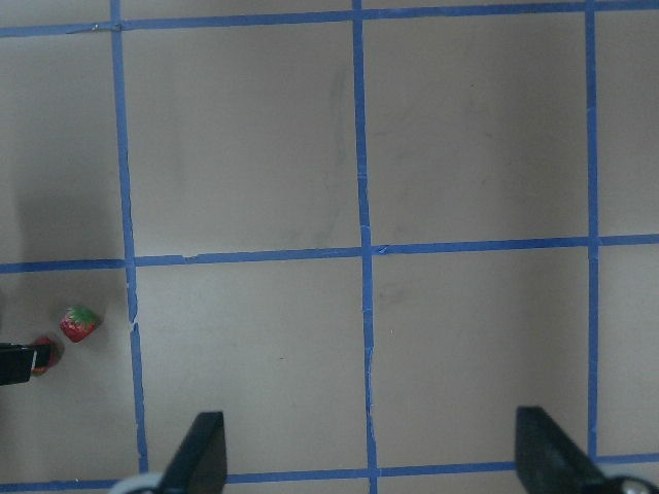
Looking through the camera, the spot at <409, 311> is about 20 in away.
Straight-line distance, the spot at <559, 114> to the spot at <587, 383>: 11 in.
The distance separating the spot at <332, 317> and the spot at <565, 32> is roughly 15 in.
